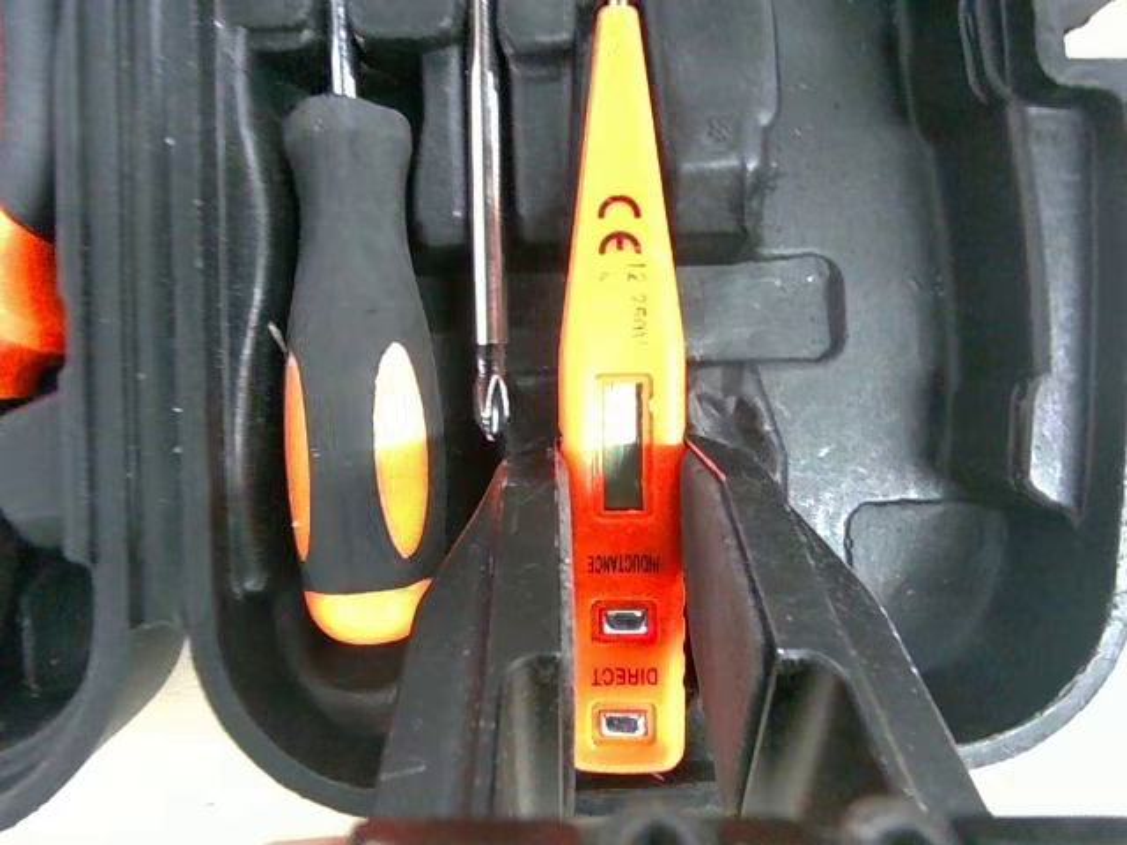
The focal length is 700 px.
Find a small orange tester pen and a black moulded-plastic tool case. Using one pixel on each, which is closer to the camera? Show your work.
Small orange tester pen: pixel (624, 335), depth ≈ 9.2 cm
Black moulded-plastic tool case: pixel (898, 175), depth ≈ 11.7 cm
Comparison: 9.2 < 11.7
Closer: small orange tester pen
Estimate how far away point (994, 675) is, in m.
0.10
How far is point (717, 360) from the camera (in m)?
0.12
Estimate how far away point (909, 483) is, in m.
0.12
